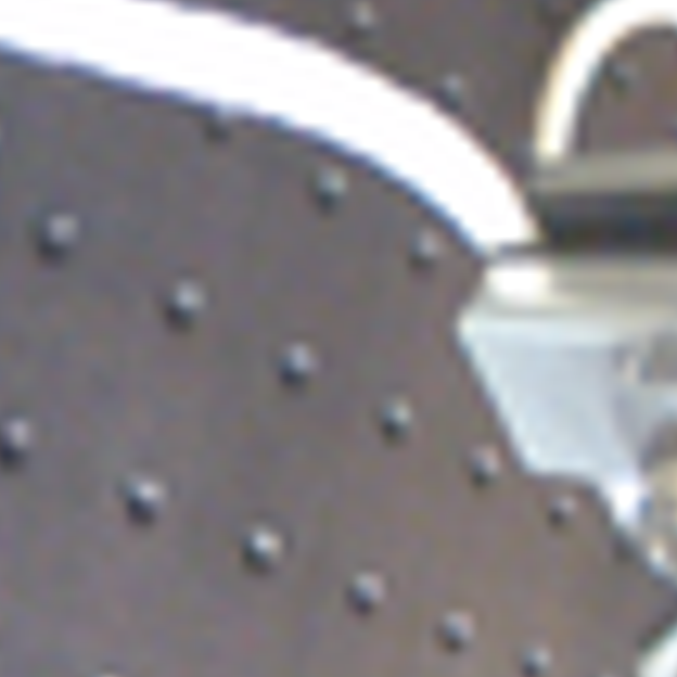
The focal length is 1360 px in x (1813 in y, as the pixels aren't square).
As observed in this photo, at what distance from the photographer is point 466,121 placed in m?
0.269

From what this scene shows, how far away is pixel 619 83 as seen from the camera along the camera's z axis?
0.993 feet

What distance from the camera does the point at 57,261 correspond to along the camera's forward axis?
20.9cm

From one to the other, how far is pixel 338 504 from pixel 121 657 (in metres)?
0.049

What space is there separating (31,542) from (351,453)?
0.218 feet

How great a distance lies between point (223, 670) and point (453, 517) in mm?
59

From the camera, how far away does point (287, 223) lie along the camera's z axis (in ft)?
0.785

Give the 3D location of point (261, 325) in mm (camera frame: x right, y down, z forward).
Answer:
(-13, -2, 235)

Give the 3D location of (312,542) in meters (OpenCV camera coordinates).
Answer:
(-0.005, 0.027, 0.242)

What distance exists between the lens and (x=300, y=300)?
9.47 inches

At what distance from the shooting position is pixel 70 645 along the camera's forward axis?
0.687ft

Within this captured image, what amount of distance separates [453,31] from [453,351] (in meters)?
0.048

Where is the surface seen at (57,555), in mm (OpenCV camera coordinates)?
(-44, 26, 208)

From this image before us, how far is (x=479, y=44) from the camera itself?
27.2 cm

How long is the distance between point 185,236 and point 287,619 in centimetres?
5.4

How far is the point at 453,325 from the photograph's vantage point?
26.9cm

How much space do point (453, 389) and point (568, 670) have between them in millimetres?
59

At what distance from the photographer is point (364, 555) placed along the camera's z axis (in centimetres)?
25.0
